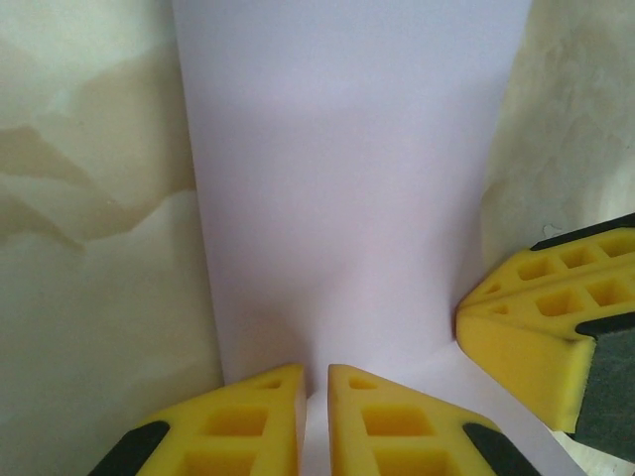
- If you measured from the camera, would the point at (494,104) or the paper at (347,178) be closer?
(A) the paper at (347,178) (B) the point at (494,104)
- A
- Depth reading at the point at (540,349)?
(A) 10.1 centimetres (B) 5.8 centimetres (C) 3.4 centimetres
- A
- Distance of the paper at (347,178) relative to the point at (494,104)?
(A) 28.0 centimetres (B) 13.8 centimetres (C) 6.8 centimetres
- C
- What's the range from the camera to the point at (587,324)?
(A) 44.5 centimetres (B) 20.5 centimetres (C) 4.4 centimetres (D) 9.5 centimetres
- D
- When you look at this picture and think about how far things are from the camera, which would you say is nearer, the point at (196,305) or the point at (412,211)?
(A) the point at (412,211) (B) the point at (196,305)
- B
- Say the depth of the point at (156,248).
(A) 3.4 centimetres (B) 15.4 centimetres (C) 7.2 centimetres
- C
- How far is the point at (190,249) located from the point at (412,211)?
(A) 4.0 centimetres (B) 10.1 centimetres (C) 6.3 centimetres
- C
